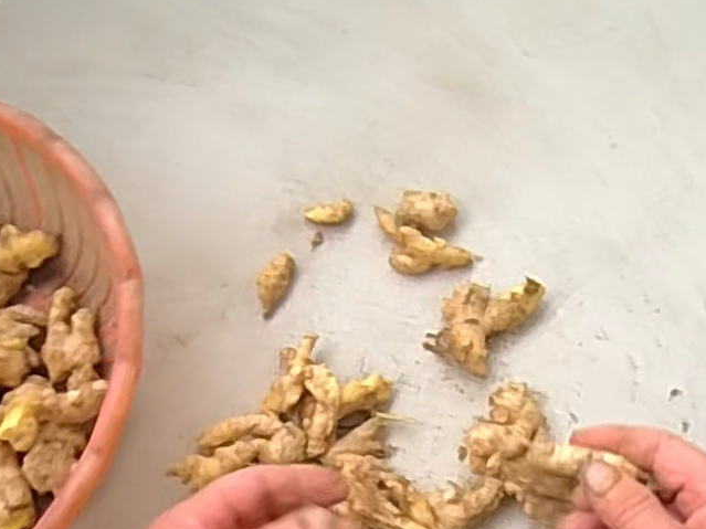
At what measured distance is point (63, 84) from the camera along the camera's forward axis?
64.9 cm

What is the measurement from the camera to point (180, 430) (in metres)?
0.557

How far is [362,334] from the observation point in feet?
1.907

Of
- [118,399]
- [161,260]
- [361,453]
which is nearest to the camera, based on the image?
[118,399]

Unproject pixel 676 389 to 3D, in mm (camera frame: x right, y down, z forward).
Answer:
(230, 91, 566)

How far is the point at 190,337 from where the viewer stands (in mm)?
578

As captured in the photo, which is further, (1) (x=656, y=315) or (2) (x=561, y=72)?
(2) (x=561, y=72)

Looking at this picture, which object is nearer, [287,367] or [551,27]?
[287,367]

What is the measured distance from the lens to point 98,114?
0.638 metres

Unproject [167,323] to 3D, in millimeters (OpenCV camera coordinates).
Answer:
(-142, 45, 578)

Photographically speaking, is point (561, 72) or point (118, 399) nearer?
point (118, 399)

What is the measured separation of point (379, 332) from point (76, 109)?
1.015 feet

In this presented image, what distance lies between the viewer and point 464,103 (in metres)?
0.643

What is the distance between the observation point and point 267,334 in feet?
1.907

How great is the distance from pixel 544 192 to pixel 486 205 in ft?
0.149

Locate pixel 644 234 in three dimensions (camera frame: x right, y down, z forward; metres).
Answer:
(0.220, -0.021, 0.607)

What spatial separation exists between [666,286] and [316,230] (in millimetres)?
266

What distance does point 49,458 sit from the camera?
51.4 cm

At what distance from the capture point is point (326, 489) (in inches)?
12.63

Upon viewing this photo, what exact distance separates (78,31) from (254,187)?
22.4 cm

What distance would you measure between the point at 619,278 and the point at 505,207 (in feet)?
0.330

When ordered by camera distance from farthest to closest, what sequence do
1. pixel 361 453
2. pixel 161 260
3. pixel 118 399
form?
pixel 161 260
pixel 361 453
pixel 118 399

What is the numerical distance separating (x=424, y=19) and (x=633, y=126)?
192 millimetres
